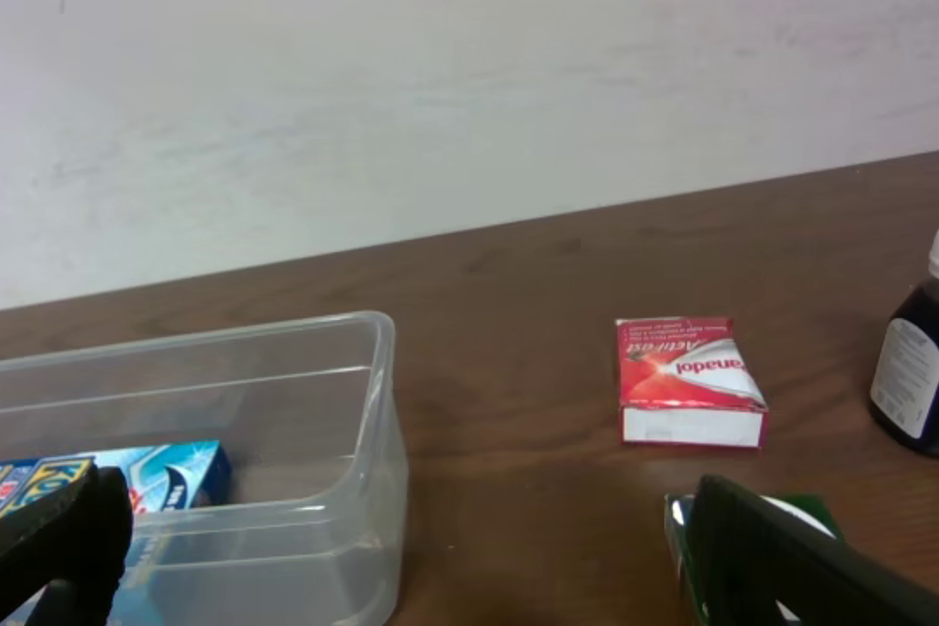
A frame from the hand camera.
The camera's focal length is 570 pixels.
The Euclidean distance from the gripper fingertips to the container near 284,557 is 0.137 m.
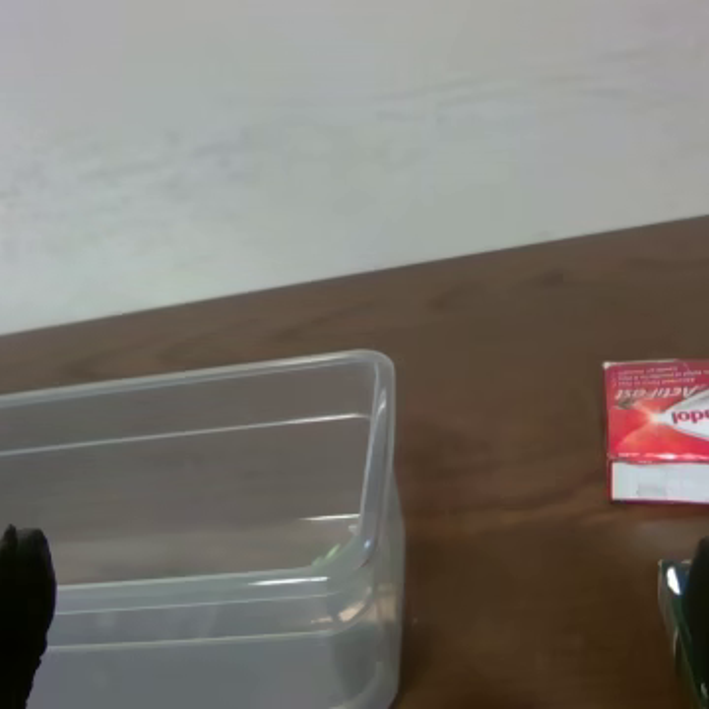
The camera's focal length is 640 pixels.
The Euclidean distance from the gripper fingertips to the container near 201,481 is 0.256 m.
